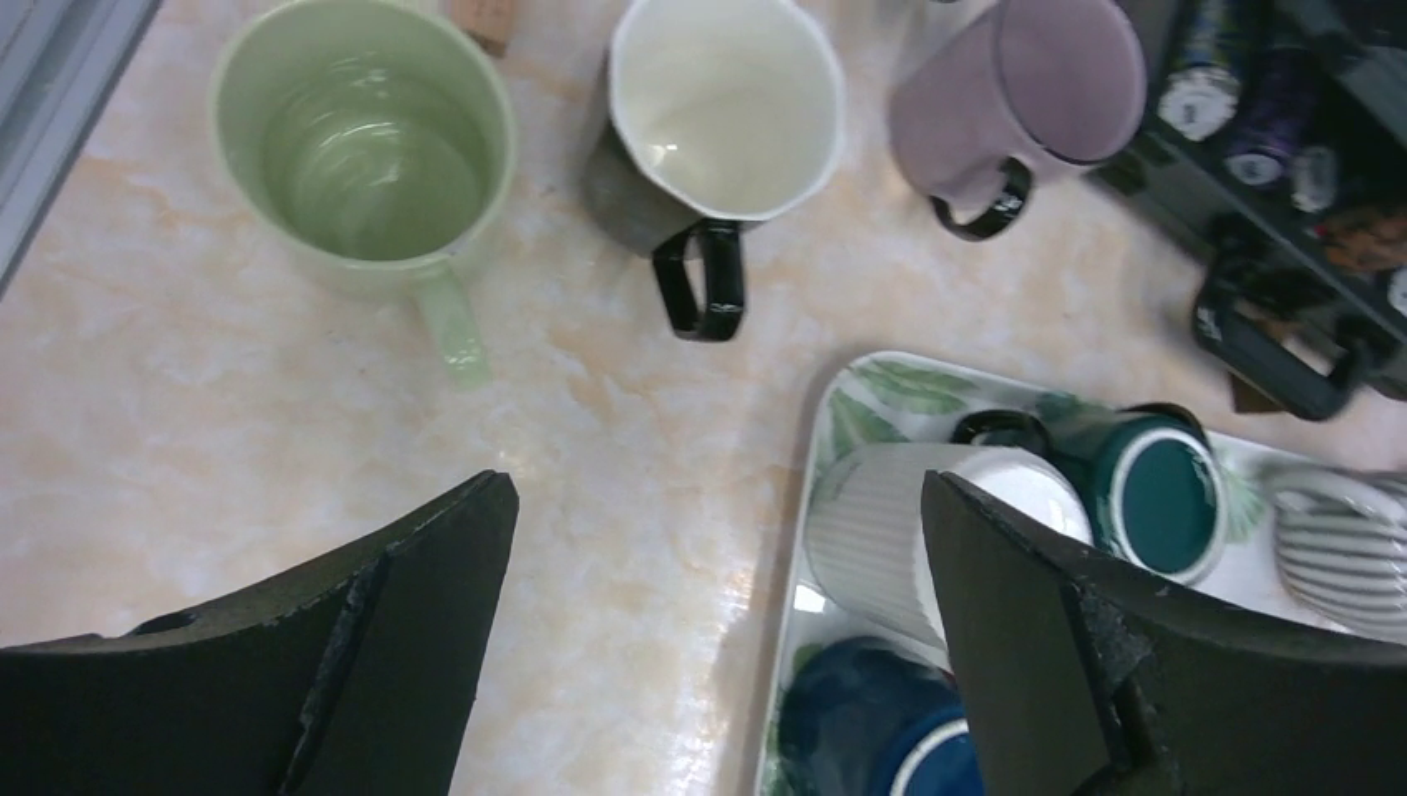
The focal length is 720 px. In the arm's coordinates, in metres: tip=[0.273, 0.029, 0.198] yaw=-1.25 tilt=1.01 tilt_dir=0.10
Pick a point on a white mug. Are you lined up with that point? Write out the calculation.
White mug: pixel (866, 554)
Where the gripper would land if lowered straight down: (574, 481)
Error right in the image: about 0.112 m
Error up in the image: about -0.030 m
Image right, in the arm's axes = (cos(yaw), sin(yaw)) = (cos(-1.25), sin(-1.25)) = (0.315, -0.949)
Image up, in the arm's axes = (-sin(yaw), cos(yaw)) = (0.949, 0.315)
Move = error right * image right + error up * image up = 0.112 * (0.315, -0.949) + (-0.030) * (0.949, 0.315) = (0.007, -0.116) m
New position = tip + move = (0.273, 0.029) + (0.007, -0.116) = (0.280, -0.087) m
Length of the move = sqrt(0.007^2 + (-0.116)^2) = 0.116 m
Lined up (within 0.02 m)? 0.116 >= 0.02, so no
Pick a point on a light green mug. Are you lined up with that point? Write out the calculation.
Light green mug: pixel (364, 125)
Where the gripper would land if lowered straight down: (574, 481)
Error right in the image: about -0.092 m
Error up in the image: about 0.142 m
Image right, in the arm's axes = (cos(yaw), sin(yaw)) = (cos(-1.25), sin(-1.25)) = (0.315, -0.949)
Image up, in the arm's axes = (-sin(yaw), cos(yaw)) = (0.949, 0.315)
Move = error right * image right + error up * image up = -0.092 * (0.315, -0.949) + 0.142 * (0.949, 0.315) = (0.106, 0.132) m
New position = tip + move = (0.273, 0.029) + (0.106, 0.132) = (0.379, 0.161) m
Length of the move = sqrt(0.106^2 + 0.132^2) = 0.169 m
Lined up (within 0.02 m)? 0.169 >= 0.02, so no
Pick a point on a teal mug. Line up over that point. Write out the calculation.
Teal mug: pixel (1130, 455)
Where the gripper would land if lowered straight down: (574, 481)
Error right in the image: about 0.225 m
Error up in the image: about 0.013 m
Image right, in the arm's axes = (cos(yaw), sin(yaw)) = (cos(-1.25), sin(-1.25)) = (0.315, -0.949)
Image up, in the arm's axes = (-sin(yaw), cos(yaw)) = (0.949, 0.315)
Move = error right * image right + error up * image up = 0.225 * (0.315, -0.949) + 0.013 * (0.949, 0.315) = (0.083, -0.209) m
New position = tip + move = (0.273, 0.029) + (0.083, -0.209) = (0.356, -0.180) m
Length of the move = sqrt(0.083^2 + (-0.209)^2) = 0.225 m
Lined up before moving (within 0.02 m)? 0.225 >= 0.02, so no
